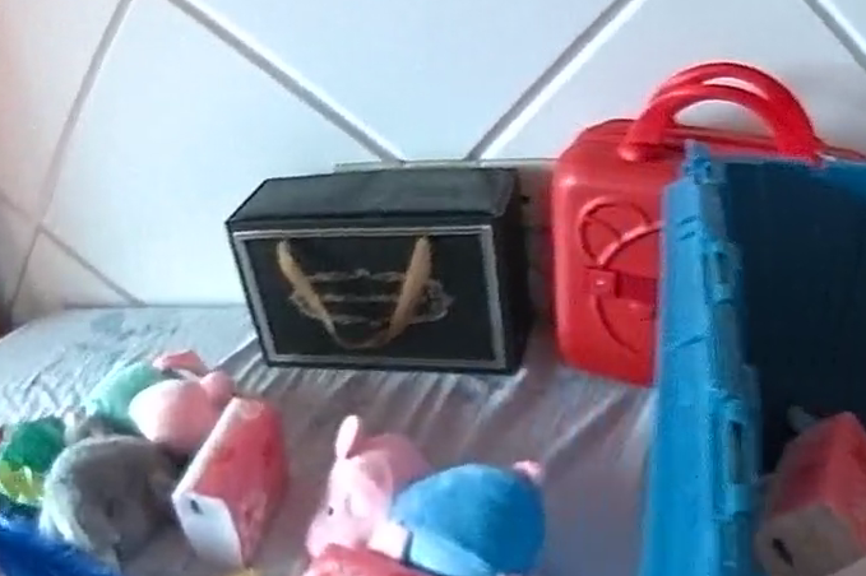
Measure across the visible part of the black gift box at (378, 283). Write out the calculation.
True span ≈ 20.3 cm
Edges: (377, 367), (380, 168)
Apparent span = √((380 − 377)² + (367 − 168)²) = 199 px
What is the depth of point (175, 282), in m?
0.99
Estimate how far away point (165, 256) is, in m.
0.97
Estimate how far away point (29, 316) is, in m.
1.10
